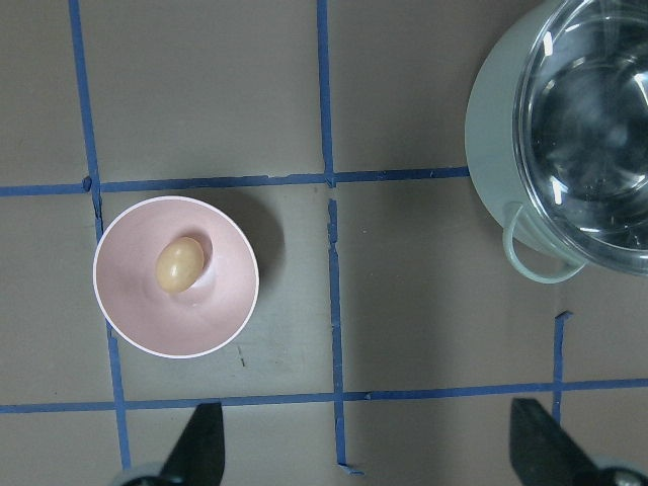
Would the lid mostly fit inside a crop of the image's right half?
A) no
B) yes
B

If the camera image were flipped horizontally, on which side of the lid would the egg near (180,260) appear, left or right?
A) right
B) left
A

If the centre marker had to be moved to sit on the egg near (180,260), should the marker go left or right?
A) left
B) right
A

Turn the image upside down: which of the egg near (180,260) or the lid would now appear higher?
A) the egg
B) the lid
A

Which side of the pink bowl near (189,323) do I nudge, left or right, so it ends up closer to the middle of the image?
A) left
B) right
A

